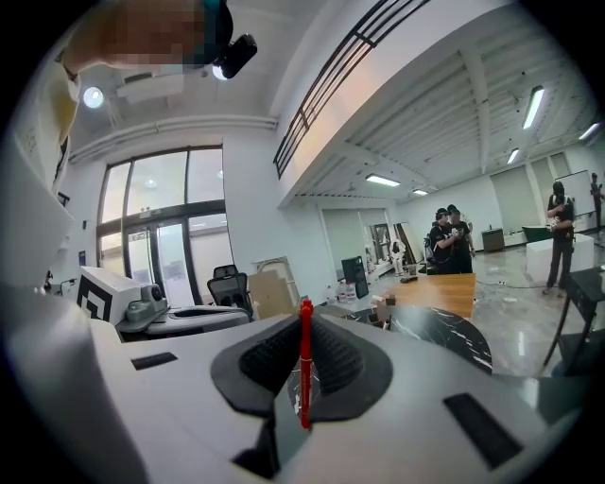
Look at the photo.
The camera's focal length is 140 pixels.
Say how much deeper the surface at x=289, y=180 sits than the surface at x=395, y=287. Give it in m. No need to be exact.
About 0.9 m further away.
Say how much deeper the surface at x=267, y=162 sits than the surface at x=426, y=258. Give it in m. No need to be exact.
About 1.5 m further away.
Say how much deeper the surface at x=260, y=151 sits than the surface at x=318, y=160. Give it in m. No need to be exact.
About 1.5 m further away.
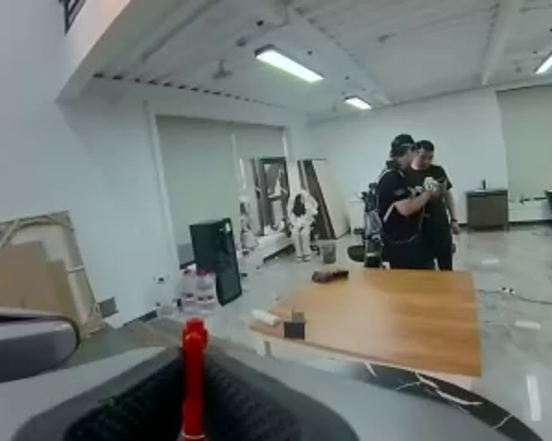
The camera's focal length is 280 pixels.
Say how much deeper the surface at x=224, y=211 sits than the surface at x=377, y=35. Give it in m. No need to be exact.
About 1.3 m further away.
